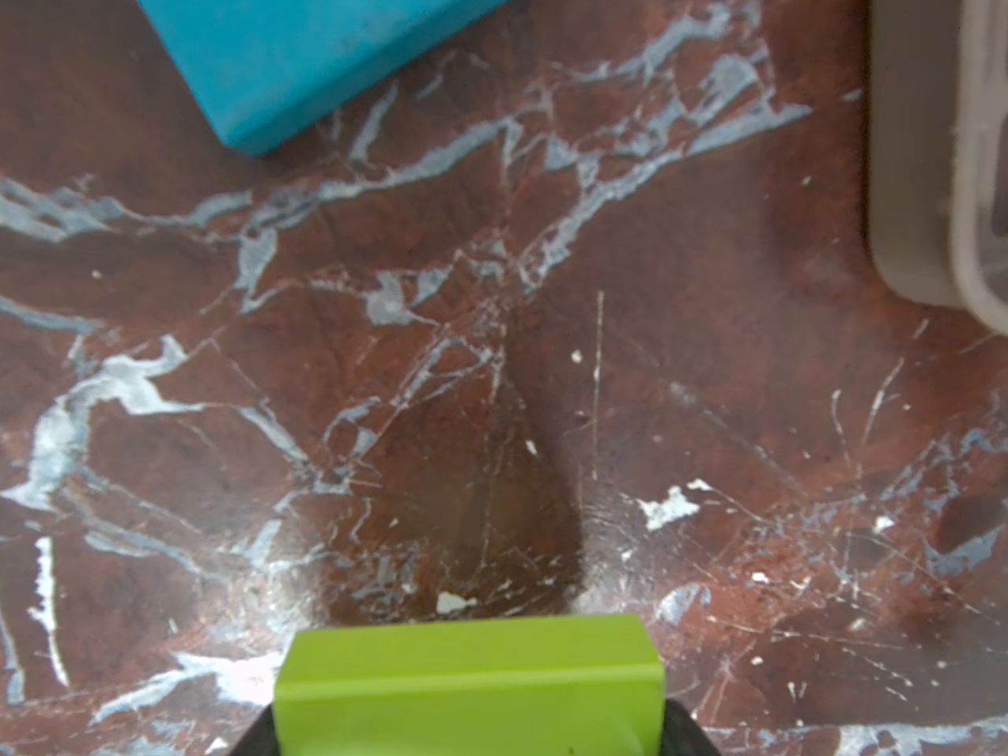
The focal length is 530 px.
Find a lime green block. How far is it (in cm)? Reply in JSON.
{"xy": [456, 728], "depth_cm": 8.1}
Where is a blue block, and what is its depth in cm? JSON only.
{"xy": [282, 32], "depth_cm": 7.1}
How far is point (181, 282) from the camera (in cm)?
9.0
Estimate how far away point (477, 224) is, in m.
0.09
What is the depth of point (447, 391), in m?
0.10
